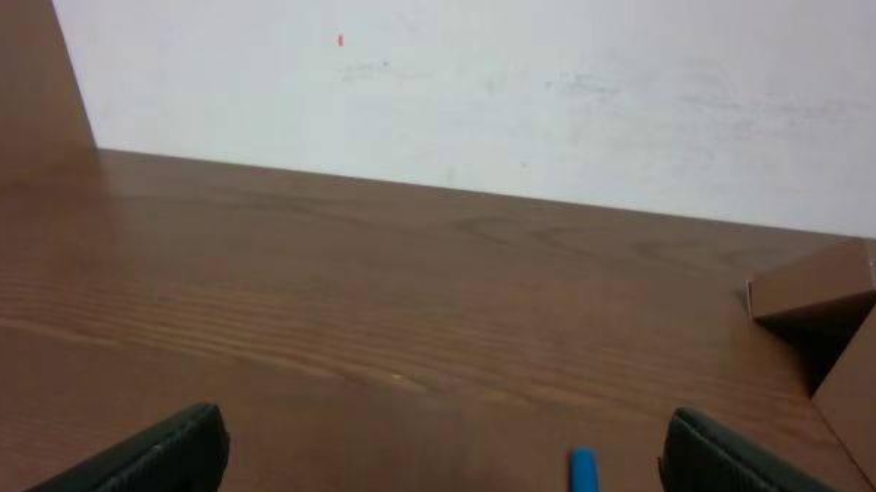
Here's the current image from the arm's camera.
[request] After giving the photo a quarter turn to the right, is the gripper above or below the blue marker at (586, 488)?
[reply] above
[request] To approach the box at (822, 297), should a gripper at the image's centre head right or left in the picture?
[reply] right
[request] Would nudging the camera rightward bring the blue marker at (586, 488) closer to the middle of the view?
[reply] yes
